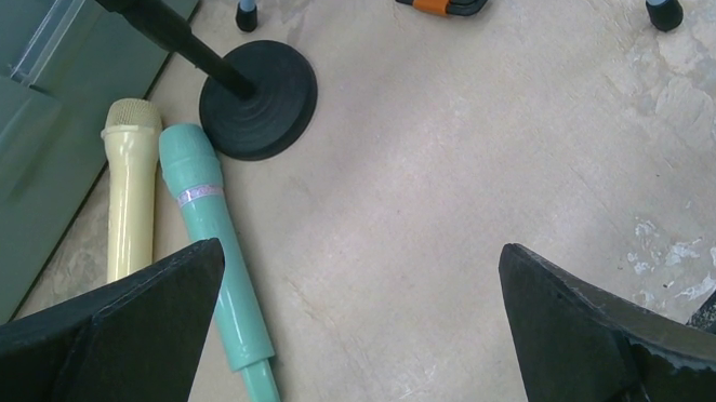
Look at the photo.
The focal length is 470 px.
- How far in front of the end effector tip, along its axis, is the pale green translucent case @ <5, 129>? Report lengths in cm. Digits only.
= 16.3
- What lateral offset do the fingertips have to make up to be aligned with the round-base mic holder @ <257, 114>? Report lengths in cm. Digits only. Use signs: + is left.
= +9.8
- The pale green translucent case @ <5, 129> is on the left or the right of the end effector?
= left
